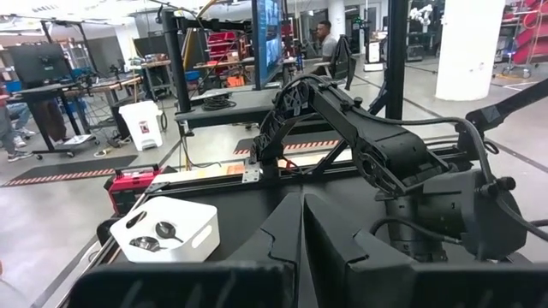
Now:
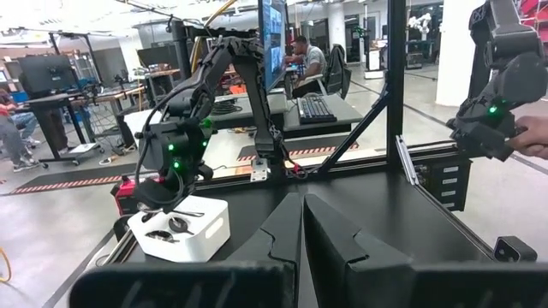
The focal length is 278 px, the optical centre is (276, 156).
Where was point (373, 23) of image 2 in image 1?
[374, 14]
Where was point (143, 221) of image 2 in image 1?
[127, 226]
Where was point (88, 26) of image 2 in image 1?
[83, 13]
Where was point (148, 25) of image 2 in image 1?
[144, 13]
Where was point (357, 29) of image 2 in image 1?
[357, 20]
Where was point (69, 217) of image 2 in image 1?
[63, 211]
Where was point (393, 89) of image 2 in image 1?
[392, 87]
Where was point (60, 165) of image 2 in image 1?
[54, 157]
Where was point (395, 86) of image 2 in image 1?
[394, 84]
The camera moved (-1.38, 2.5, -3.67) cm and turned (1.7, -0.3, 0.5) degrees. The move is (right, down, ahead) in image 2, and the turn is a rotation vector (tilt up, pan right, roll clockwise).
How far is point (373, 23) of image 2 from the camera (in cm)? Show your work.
In image 1: (374, 14)
Lens distortion: small
Corrected for the turn = (374, 14) rotated by (-1.7, 0.3, -0.5) degrees = (373, 23)
Parallax in x = 373 − 373 = 0 px, too small to triangulate
Estimated depth ≈ 471.5 cm
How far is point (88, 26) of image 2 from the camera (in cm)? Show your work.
In image 1: (83, 13)
Lens distortion: small
Corrected for the turn = (83, 13) rotated by (-1.7, 0.3, -0.5) degrees = (87, 25)
Parallax in x = 87 − 88 = -1 px, too small to triangulate
Estimated depth ≈ 445.2 cm
